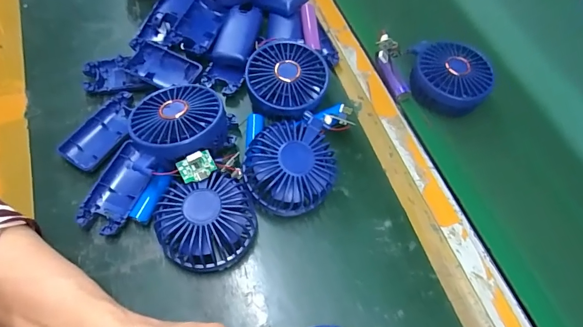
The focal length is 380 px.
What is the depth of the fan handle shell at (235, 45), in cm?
45.6
